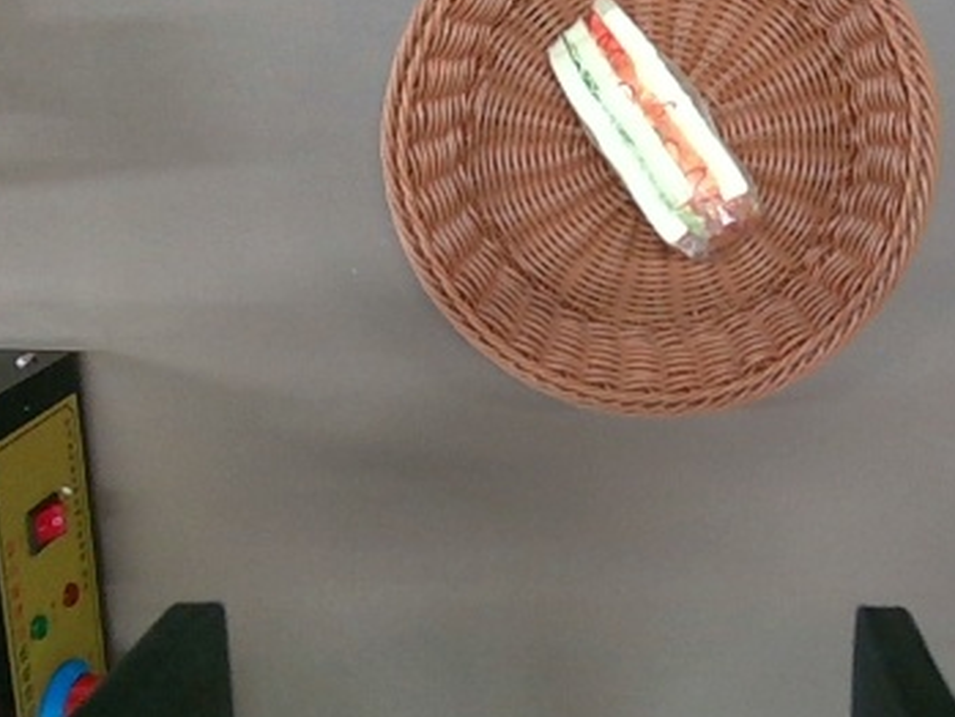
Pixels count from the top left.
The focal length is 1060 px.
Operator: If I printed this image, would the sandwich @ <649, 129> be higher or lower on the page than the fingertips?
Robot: The sandwich @ <649, 129> is higher in the image.
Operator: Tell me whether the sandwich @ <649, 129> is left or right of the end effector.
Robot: Looks like right.
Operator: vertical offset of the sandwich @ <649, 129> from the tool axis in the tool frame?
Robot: Move the gripper 0.066 m up.
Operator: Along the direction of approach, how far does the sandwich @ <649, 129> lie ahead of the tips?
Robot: 0.367 m in the pointing direction.
